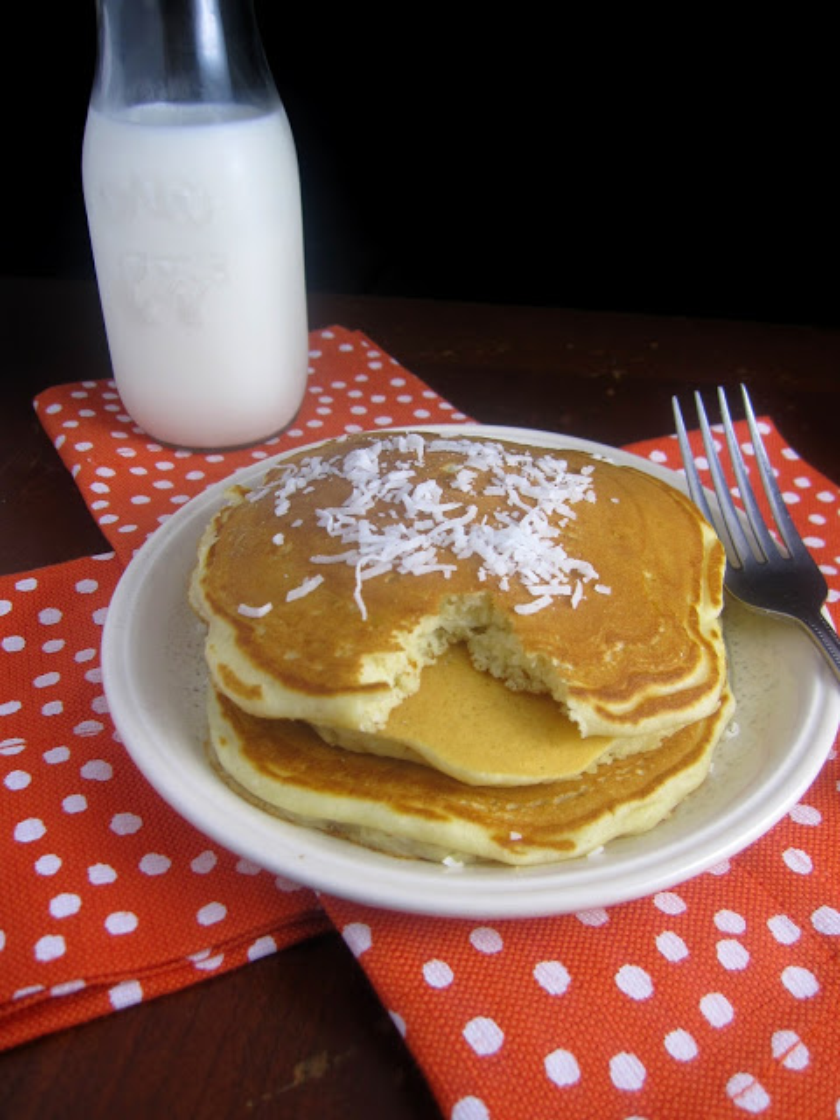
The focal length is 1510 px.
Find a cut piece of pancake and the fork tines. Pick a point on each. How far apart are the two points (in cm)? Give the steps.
Cut piece of pancake: at (469, 580), depth ≈ 34.9 cm
Fork tines: at (728, 515), depth ≈ 41.9 cm
Gap in the image plane ≈ 7.6 cm
Depth gap = 41.9 - 34.9 = 7.0 cm
Distance = √(gap in the image plane² + depth gap²) = √(7.6² + 7.0²) = 10.3 cm
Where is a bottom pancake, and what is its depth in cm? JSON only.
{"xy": [455, 804], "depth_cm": 32.6}
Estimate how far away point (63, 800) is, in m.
0.355
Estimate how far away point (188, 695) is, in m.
0.365
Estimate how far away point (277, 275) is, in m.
0.491
